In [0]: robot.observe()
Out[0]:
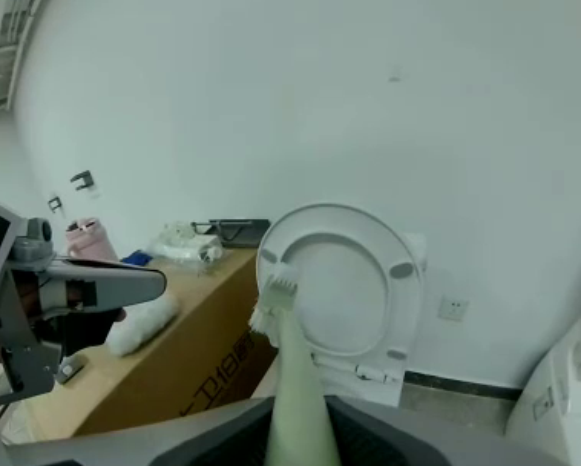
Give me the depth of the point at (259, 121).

Around 0.667 metres.

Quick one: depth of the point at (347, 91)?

Approximately 0.534 metres.

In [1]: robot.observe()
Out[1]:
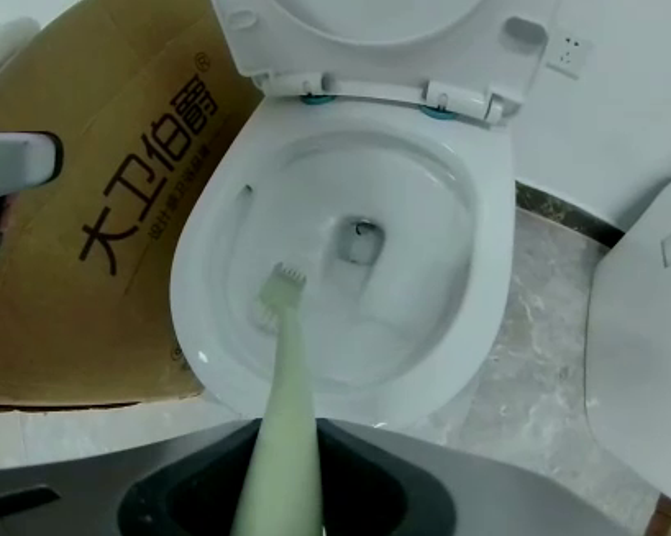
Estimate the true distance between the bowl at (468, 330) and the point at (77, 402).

approx 0.537 metres

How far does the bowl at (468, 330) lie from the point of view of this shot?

Roughly 0.206 metres.

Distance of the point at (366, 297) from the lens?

About 0.421 metres.

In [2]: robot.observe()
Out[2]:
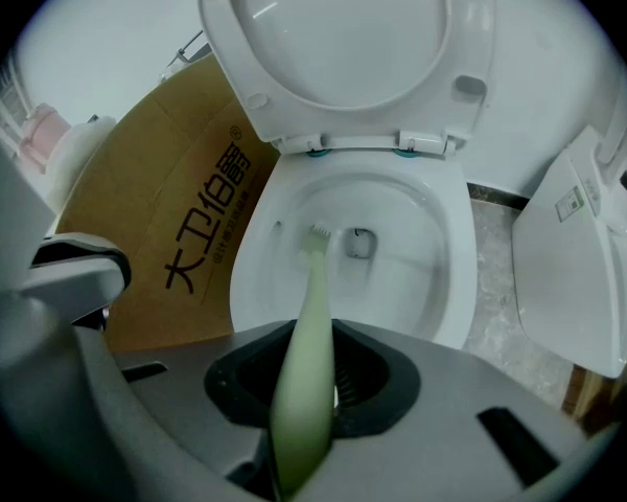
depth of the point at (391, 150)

I'd say 0.238 metres.

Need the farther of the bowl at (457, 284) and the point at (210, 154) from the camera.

The point at (210, 154) is more distant.

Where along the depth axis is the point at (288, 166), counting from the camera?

I'd say 0.302 metres.

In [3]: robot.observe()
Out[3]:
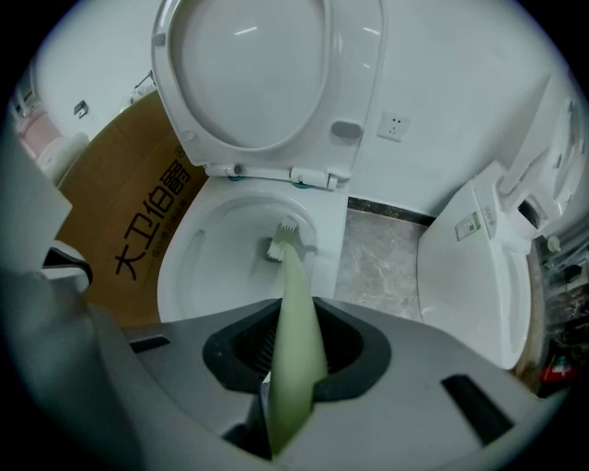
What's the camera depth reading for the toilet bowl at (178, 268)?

Maybe 0.247 metres.

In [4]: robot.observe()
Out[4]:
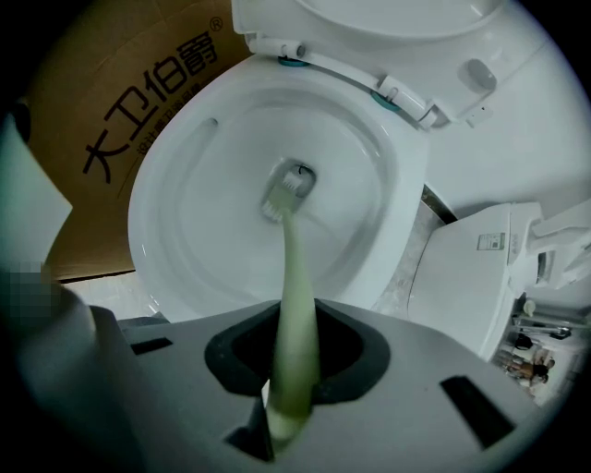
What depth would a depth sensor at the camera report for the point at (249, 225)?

0.270 metres from the camera.

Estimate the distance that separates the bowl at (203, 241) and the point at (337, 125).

Close to 0.307 metres.

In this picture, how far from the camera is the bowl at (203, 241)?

Approximately 0.205 metres.

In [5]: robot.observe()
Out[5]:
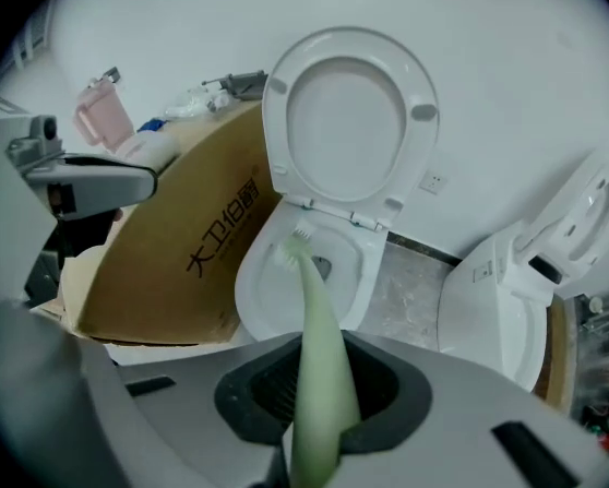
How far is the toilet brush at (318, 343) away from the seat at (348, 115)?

Around 0.367 metres.

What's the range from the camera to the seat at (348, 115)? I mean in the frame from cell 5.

About 0.269 metres.

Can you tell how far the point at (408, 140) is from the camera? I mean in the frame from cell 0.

The point at (408, 140) sits about 0.512 metres away.

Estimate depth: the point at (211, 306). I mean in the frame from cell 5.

It's about 0.526 metres away.

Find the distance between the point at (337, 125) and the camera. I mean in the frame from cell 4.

0.208 metres, roughly.

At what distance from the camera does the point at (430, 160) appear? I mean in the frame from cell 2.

Approximately 0.209 metres.

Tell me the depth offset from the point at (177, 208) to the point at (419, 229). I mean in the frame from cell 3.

By about 0.314 metres.

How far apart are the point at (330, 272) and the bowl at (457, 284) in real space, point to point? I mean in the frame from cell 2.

My estimate is 0.272 metres.

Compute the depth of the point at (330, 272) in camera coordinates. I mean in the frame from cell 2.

I'd estimate 0.391 metres.

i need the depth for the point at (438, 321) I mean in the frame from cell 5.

I'd estimate 0.647 metres.

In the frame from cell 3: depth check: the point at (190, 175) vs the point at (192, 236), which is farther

It would be the point at (190, 175).

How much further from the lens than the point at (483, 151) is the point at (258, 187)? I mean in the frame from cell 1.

Close to 0.074 metres.

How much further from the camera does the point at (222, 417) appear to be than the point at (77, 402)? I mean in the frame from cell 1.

It's 0.304 metres deeper.

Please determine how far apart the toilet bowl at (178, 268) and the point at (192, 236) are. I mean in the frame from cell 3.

My estimate is 0.079 metres.

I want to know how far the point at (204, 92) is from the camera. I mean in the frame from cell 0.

Its depth is about 0.707 metres.

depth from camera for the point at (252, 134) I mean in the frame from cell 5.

Roughly 0.450 metres.

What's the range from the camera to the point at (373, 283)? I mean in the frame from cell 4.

Looks like 0.131 metres.

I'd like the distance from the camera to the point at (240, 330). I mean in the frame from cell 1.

Roughly 0.282 metres from the viewpoint.

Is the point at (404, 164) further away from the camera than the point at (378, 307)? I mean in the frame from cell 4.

Nope

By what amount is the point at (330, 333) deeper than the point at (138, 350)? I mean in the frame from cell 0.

0.125 metres, approximately.

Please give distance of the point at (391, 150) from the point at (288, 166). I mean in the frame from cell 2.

About 0.203 metres.

